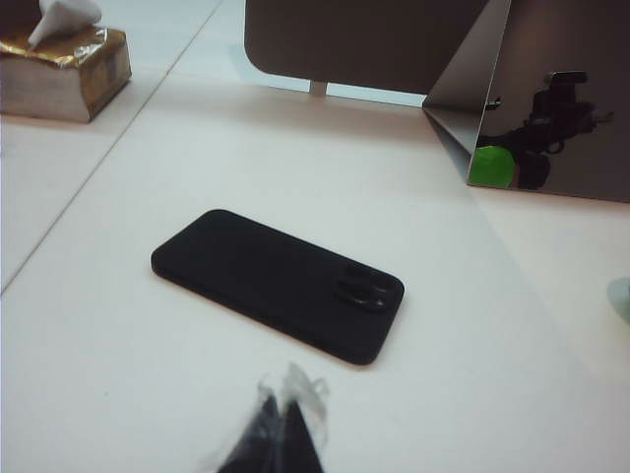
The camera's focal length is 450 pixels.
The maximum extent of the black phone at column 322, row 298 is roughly 16.1cm.
